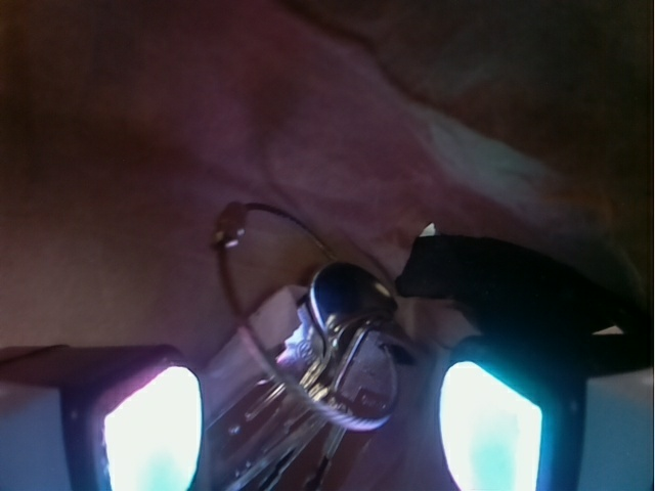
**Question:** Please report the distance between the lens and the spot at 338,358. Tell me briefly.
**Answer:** Estimated at 7.7 cm.

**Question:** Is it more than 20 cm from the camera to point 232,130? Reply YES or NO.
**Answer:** NO

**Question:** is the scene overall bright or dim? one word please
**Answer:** dim

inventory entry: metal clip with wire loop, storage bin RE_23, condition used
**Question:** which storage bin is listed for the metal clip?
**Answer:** bin RE_23

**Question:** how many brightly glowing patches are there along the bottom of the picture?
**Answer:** two of them

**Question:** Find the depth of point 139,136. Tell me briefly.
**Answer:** Estimated at 6.7 cm.

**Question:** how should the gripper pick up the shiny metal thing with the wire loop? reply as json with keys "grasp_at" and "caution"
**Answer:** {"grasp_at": "the shiny metal body", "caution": "close gently and avoid snagging the thin wire loop"}

